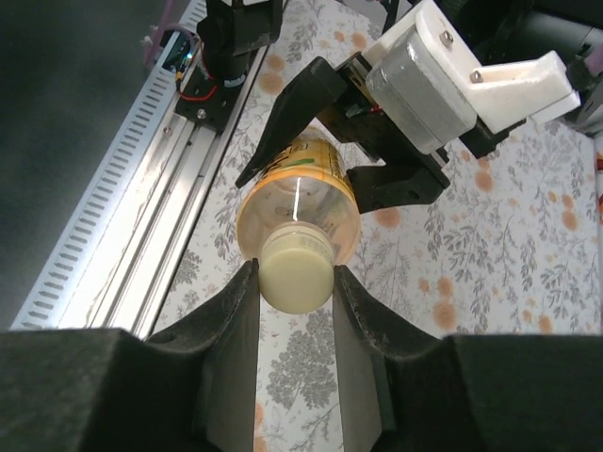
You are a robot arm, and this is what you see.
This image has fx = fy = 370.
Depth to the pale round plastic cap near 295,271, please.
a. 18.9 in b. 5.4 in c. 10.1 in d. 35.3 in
b
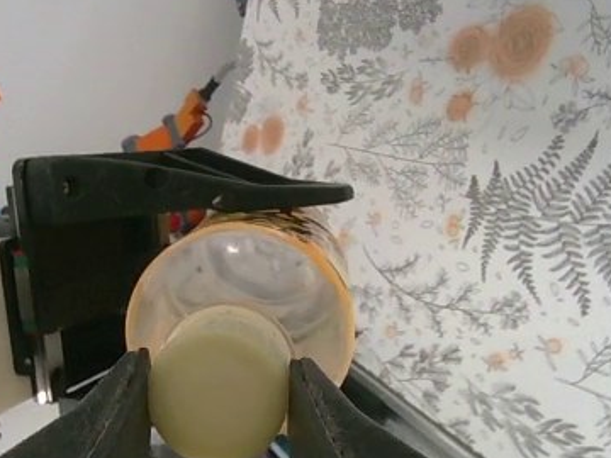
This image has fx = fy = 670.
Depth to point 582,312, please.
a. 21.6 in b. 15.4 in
b
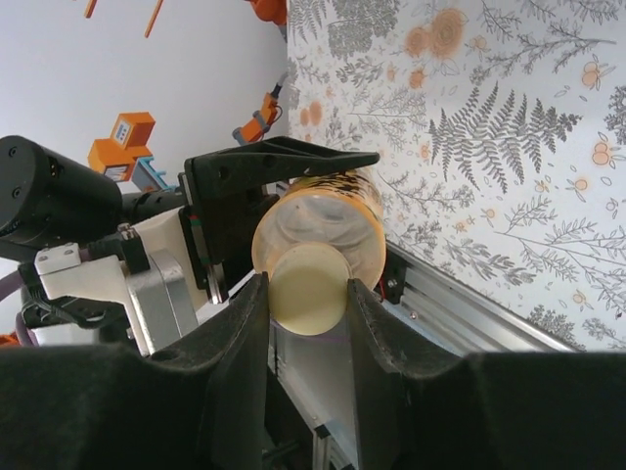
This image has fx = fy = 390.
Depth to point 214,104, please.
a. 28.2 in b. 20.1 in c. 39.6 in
a
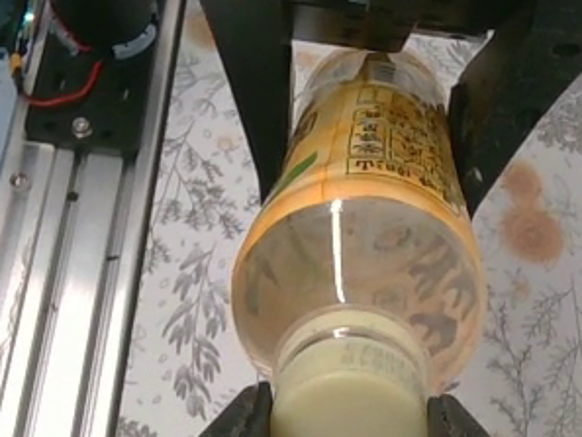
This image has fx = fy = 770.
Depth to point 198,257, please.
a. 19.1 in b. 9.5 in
a
